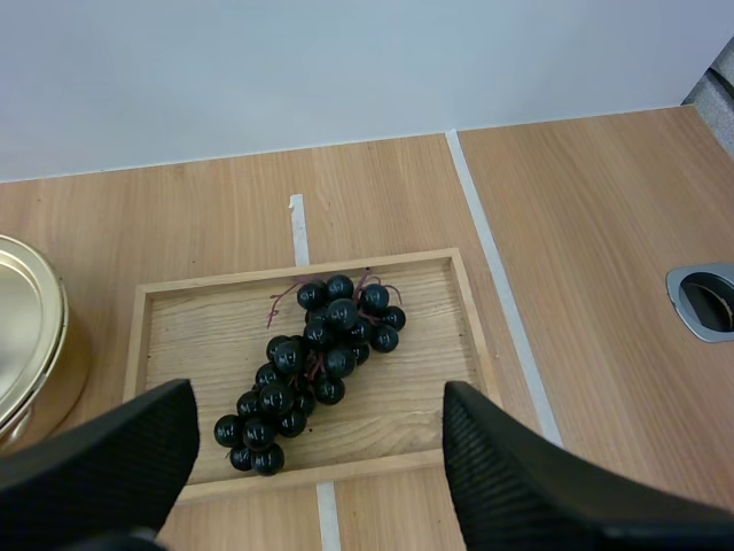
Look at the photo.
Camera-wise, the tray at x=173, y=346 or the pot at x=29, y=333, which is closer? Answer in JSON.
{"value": "pot"}
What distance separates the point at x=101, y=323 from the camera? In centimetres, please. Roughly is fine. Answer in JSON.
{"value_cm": 36}
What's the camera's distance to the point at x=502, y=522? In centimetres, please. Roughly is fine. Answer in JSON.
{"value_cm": 7}
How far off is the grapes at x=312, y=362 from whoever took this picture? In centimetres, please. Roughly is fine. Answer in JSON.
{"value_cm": 30}
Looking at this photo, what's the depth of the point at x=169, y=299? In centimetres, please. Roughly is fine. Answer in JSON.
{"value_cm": 36}
